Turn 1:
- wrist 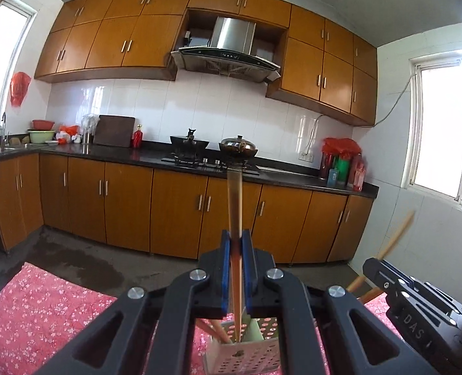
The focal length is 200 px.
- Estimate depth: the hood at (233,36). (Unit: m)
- The hood at (233,36) sits about 1.37m away.
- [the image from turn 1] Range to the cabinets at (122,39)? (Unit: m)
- Looks like 1.18m.
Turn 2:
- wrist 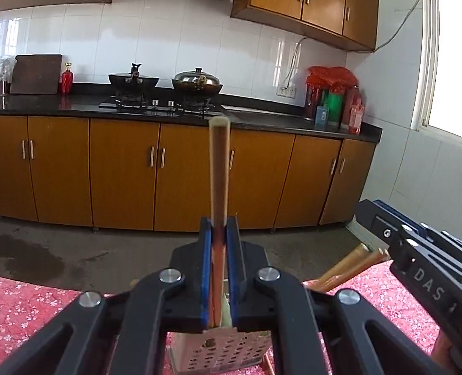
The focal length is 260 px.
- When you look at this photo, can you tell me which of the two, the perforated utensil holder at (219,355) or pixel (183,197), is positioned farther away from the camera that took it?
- Pixel (183,197) is further away.
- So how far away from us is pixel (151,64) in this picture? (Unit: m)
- The depth is 1.66m.
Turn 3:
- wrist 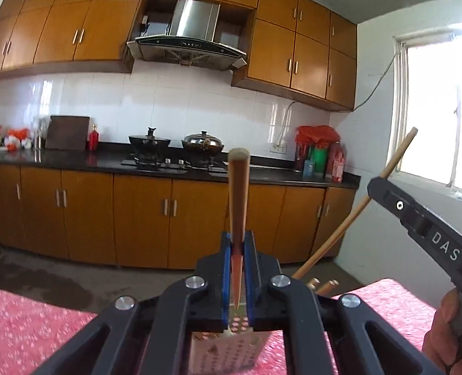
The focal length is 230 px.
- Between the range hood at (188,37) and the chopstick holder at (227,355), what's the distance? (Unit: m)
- Somewhere around 1.66m.
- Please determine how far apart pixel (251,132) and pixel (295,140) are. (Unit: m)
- 0.44m
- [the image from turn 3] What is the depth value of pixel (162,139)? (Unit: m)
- Close to 1.54m.
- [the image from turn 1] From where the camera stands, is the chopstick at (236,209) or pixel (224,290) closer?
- That would be pixel (224,290).
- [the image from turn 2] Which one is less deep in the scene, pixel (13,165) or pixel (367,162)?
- Pixel (13,165) is the nearer one.
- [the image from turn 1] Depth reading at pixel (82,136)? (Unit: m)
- I'd say 1.60m.
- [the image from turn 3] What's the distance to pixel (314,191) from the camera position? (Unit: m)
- Pixel (314,191) sits about 1.73m away.
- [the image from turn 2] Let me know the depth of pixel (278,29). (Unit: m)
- Roughly 1.79m from the viewpoint.
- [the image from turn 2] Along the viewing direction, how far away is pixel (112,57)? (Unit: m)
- The depth is 1.55m.
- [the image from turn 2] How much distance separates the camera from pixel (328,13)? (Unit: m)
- About 1.46m.
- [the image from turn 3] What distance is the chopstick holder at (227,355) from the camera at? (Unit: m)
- I'd estimate 0.30m.
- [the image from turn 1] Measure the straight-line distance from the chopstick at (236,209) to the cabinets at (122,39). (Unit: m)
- Somewhere around 1.93m.
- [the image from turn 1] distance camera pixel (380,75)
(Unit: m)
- It's 1.48m away.
